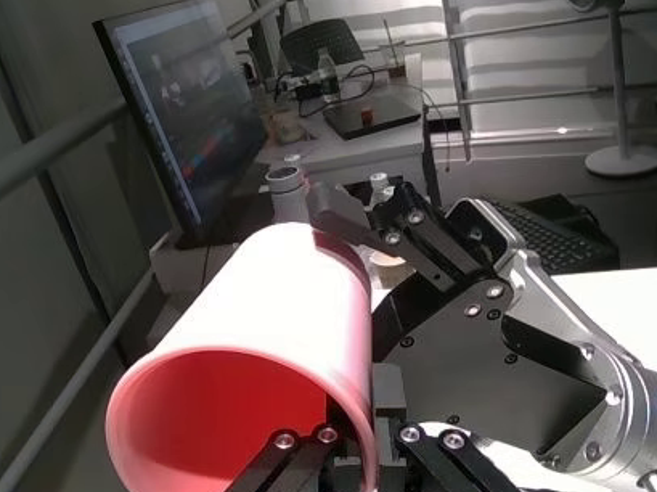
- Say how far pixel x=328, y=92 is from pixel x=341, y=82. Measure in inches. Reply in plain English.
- Pixel x=328, y=92 and pixel x=341, y=82 sit about 6.5 in from each other.
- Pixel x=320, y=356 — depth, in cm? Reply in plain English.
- Measured from the camera, pixel x=320, y=356 is 14.6 cm away.
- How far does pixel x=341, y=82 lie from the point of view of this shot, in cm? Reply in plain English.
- Pixel x=341, y=82 is at a depth of 226.5 cm.
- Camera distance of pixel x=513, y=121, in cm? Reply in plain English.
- From the viewpoint of this photo, pixel x=513, y=121 is 345.5 cm away.
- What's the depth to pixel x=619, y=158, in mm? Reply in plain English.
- The distance between the lens and pixel x=619, y=158 is 3044 mm.
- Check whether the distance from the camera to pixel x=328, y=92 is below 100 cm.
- no
